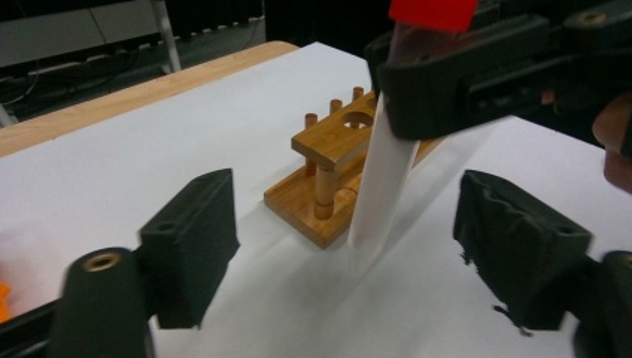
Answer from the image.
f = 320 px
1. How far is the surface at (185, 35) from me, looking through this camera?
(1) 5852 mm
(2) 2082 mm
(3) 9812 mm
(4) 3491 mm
2
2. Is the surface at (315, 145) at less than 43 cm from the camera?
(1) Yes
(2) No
1
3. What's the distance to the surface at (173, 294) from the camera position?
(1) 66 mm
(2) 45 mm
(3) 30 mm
1
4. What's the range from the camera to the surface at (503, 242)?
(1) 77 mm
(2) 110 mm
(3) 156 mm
1
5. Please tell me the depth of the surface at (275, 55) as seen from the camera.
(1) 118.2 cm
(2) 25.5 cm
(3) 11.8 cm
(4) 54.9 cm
4
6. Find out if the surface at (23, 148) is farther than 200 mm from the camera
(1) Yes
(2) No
1
